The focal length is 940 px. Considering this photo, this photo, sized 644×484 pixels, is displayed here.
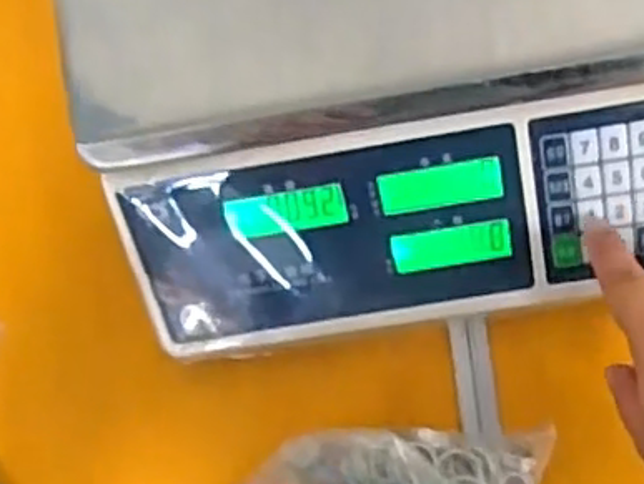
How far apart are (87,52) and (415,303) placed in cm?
18.6

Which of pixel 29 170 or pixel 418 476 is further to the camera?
pixel 29 170

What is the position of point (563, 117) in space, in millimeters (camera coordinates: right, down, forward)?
(106, -55, 409)

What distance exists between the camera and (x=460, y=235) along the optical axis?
44.3cm

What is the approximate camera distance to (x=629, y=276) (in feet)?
1.307

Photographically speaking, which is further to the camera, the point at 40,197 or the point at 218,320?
the point at 40,197

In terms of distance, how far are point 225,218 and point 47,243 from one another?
149 millimetres

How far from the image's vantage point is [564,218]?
0.432 m

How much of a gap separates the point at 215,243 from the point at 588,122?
0.602 feet

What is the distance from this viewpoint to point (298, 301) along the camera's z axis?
0.465 m

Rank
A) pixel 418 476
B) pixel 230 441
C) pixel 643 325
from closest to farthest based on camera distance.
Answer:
pixel 643 325 → pixel 418 476 → pixel 230 441

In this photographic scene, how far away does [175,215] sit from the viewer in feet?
1.496

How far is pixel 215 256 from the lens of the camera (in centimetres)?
46.4

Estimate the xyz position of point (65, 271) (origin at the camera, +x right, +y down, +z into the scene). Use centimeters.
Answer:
(-14.3, 1.8, 54.9)

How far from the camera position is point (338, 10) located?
40.5 cm

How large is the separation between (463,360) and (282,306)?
10.0 cm

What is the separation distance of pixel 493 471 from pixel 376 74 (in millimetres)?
197

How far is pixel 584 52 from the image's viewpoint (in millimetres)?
384

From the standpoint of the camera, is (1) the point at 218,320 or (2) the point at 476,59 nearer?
(2) the point at 476,59

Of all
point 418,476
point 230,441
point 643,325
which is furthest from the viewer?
point 230,441

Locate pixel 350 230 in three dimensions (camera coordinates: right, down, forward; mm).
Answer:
(14, -5, 447)

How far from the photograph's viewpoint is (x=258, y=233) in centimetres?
45.0

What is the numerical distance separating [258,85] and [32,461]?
26.2 centimetres
